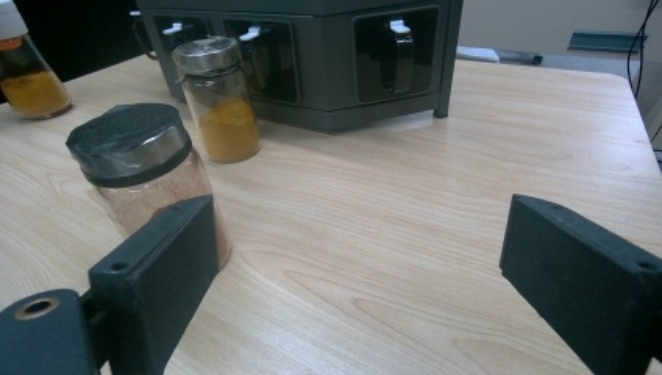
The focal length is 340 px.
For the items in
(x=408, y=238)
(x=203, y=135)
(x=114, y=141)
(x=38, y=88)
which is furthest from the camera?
(x=38, y=88)

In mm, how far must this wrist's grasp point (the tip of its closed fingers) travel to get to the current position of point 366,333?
108

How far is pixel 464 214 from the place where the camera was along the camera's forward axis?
0.267m

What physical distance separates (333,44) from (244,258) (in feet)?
0.675

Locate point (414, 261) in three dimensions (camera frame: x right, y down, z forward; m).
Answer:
(0.056, 0.049, 0.228)

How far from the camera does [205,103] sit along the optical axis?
31.9 centimetres

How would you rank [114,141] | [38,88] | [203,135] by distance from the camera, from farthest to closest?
1. [38,88]
2. [203,135]
3. [114,141]

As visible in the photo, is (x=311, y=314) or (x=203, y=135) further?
(x=203, y=135)

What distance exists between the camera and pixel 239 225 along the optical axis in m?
0.268

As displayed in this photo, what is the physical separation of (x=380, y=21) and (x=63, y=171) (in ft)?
1.170

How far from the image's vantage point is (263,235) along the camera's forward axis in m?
0.257

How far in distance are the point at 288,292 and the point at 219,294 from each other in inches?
1.78

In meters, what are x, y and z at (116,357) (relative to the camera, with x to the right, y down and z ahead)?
(-0.040, 0.032, 0.064)

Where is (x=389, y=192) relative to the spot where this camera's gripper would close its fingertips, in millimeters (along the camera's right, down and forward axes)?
(42, -2, 181)

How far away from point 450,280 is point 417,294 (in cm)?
2.6

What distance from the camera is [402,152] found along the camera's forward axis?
346 millimetres

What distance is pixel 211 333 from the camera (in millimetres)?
196

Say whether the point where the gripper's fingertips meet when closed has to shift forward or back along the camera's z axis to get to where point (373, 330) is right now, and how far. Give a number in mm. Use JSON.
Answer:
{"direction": "forward", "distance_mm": 78}

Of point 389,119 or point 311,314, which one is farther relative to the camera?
point 389,119

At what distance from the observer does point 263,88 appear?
388 millimetres

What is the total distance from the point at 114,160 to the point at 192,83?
0.166m

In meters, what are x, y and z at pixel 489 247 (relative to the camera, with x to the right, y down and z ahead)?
(0.112, 0.042, 0.239)

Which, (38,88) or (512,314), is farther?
(38,88)

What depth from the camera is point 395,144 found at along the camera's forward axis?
0.359 metres

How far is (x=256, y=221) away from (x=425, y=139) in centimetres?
20.1

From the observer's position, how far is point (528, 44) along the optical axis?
1471 mm

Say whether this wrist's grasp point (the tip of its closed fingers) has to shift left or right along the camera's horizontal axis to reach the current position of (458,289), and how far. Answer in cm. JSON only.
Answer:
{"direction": "right", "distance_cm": 7.1}
